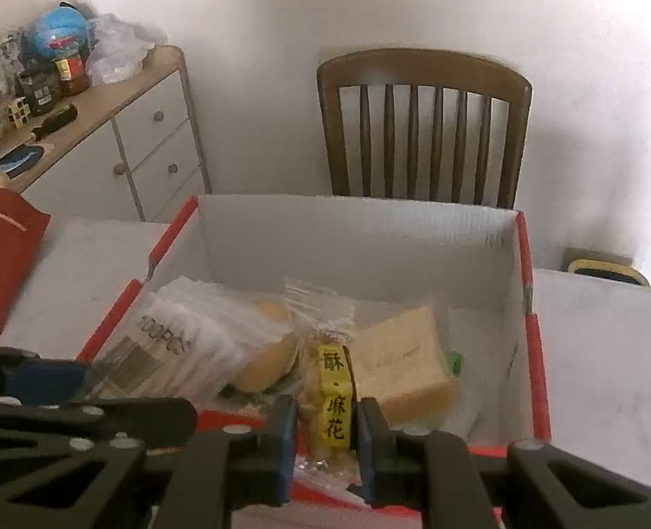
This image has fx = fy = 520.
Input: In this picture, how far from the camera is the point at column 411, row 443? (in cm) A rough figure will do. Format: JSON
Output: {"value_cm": 10}
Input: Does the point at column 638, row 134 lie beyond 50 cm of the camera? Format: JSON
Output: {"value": true}
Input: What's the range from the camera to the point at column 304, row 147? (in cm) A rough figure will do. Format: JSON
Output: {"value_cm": 122}
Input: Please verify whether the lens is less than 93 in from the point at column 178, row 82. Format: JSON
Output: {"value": true}
